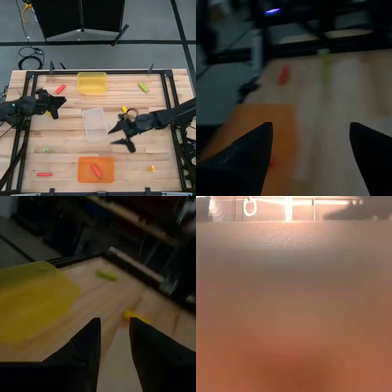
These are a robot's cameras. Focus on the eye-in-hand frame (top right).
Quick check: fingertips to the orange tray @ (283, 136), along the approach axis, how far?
19.5 cm
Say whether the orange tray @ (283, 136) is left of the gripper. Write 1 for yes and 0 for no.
1
